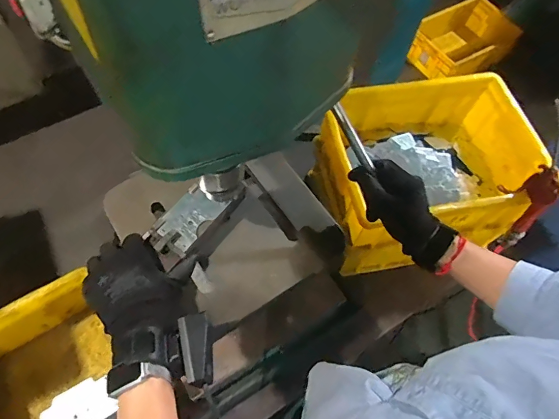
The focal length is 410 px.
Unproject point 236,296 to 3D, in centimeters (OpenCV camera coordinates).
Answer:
(-5.3, 10.6, 49.1)

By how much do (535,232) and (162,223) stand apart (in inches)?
50.10

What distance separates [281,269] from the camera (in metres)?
0.515

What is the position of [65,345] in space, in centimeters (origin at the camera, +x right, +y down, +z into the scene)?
(-40.0, 25.5, 74.6)

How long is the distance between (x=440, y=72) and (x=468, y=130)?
1.503 meters

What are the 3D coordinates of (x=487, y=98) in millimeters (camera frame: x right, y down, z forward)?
(391, -210, 785)

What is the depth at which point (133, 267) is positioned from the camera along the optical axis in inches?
17.25

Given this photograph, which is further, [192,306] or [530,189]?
[530,189]

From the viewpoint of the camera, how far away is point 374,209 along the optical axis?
1.640ft

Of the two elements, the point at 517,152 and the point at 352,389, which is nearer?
the point at 352,389

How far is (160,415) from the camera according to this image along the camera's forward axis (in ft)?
1.199

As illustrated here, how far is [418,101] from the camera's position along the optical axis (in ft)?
2.467

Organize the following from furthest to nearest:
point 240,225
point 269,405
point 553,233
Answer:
point 553,233 → point 269,405 → point 240,225

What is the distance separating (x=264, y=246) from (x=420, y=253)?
0.640ft

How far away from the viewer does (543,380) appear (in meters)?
0.286

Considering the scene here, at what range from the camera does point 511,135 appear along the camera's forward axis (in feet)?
2.499

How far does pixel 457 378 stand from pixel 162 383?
260 mm

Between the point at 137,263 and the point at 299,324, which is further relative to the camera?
the point at 299,324

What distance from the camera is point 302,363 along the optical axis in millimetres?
725

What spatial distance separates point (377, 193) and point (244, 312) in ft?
0.700

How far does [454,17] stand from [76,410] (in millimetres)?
2603

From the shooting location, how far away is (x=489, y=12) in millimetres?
2326

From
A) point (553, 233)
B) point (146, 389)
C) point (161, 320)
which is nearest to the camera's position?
point (146, 389)
